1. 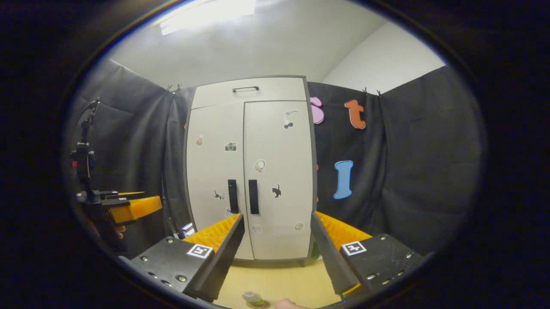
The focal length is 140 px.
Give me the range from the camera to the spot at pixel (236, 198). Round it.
18in.
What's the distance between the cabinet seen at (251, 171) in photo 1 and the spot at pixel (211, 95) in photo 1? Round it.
16in.
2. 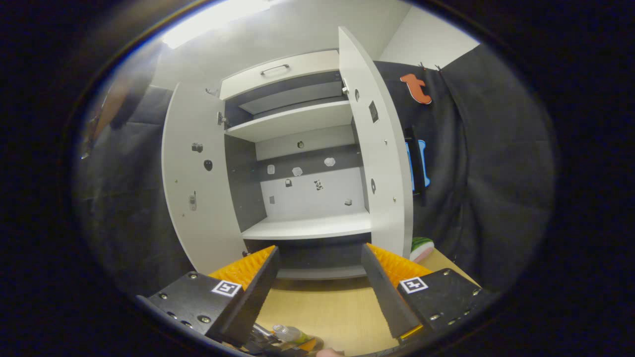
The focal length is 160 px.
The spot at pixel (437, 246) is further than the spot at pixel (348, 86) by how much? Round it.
16in.
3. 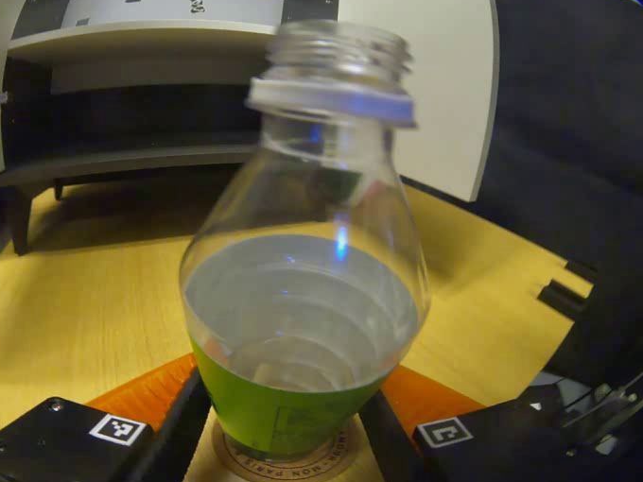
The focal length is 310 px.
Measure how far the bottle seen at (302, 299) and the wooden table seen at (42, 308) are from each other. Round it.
12in.
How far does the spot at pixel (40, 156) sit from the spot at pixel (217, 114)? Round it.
14in.
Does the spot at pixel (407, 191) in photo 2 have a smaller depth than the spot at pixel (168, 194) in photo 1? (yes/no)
Yes.
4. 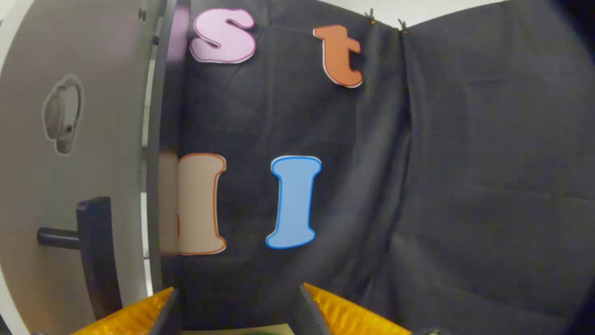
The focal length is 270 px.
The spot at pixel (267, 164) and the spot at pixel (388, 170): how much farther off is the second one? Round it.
7in.
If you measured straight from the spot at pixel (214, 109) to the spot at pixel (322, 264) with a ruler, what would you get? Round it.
25in.
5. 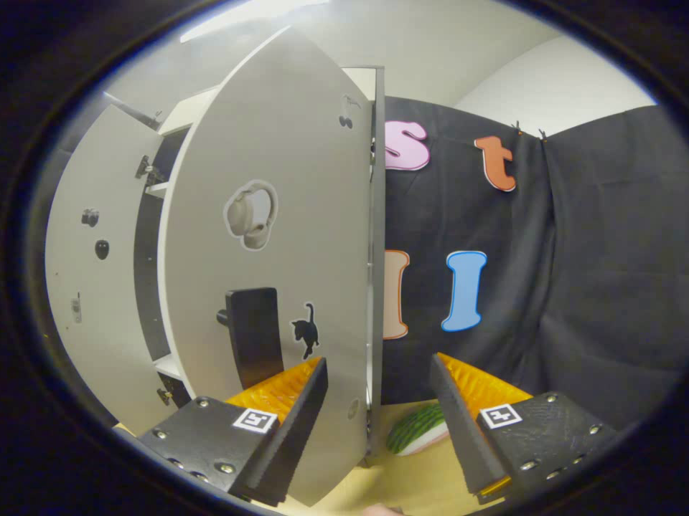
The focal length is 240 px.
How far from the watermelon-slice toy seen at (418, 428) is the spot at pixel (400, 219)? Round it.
27in.
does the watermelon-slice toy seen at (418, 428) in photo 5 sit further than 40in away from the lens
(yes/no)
No.
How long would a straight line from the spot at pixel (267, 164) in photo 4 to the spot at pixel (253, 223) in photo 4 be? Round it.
8in.
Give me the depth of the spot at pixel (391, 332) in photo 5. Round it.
27in.
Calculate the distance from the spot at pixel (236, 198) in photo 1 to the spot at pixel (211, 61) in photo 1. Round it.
90in.
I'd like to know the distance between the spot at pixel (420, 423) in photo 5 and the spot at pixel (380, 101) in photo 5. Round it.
34in.
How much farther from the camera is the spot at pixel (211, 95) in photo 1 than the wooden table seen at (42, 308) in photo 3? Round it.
12in.
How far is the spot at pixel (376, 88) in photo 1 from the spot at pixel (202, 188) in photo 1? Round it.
69in.
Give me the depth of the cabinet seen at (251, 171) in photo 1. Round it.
19in.
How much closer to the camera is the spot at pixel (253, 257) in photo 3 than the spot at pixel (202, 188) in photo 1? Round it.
16in.
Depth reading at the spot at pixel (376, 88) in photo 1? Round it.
39in.
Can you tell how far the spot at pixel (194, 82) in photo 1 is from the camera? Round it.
74in.
